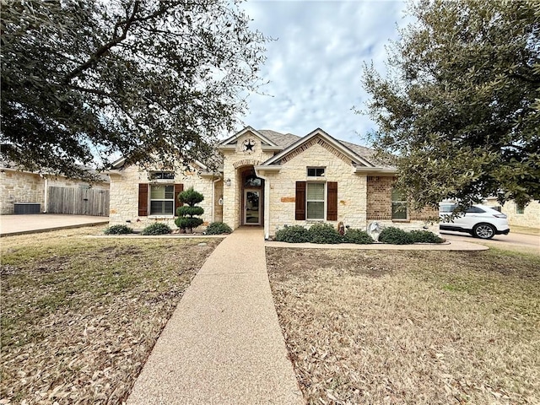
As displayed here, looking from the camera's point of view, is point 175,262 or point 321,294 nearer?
point 321,294

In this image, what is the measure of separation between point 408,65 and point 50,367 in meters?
8.90

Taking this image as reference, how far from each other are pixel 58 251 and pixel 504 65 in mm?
12159

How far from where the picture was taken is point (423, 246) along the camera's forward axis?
9891mm

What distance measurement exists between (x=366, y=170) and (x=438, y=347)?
8729 mm

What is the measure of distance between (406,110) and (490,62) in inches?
68.5

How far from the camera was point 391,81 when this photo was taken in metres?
6.40

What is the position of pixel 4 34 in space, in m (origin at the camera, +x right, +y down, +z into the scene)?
(-3.31, -2.10, 2.99)

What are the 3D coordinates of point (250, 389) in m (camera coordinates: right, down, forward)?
(-0.19, 1.77, 2.26)

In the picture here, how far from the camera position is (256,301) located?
4176 millimetres

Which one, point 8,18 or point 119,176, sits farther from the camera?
point 119,176

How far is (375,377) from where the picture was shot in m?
2.48

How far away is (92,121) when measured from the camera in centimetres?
410

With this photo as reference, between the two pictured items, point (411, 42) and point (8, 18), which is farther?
point (411, 42)

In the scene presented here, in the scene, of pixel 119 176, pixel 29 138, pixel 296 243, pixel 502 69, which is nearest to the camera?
pixel 502 69

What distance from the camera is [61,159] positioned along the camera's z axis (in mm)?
6133

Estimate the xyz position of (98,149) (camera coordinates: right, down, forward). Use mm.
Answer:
(-4180, -1284, 5828)

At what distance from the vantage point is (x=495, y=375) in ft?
8.39

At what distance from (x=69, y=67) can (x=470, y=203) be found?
831 centimetres

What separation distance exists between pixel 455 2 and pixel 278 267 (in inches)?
269

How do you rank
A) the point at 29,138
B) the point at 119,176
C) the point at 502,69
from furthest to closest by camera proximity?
1. the point at 119,176
2. the point at 29,138
3. the point at 502,69

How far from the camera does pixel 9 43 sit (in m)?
3.07

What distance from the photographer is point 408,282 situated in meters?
5.42
